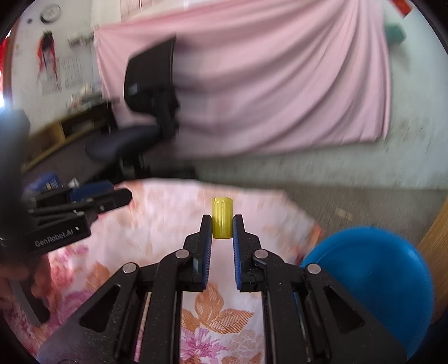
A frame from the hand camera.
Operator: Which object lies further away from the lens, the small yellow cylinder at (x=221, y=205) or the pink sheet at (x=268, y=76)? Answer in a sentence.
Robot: Of the small yellow cylinder at (x=221, y=205) and the pink sheet at (x=268, y=76), the one sitting further away is the pink sheet.
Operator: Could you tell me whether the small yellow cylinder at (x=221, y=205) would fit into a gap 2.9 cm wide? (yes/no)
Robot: Yes.
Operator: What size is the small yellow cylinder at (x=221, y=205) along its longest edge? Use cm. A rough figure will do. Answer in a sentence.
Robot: A ruler laid along the small yellow cylinder at (x=221, y=205) would read about 3 cm.
